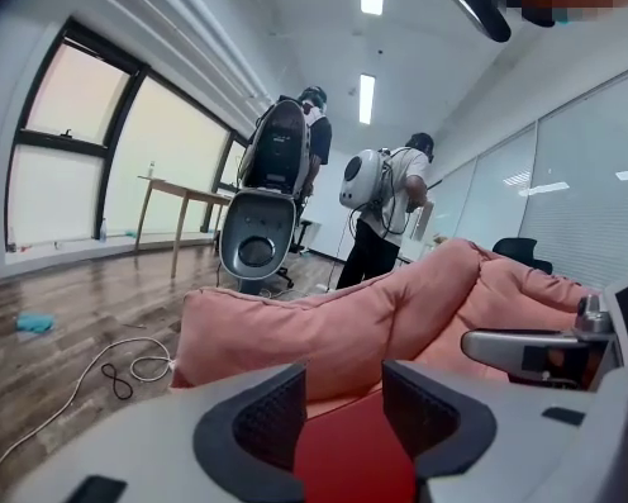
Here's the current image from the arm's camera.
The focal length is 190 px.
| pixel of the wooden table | (184,194) |
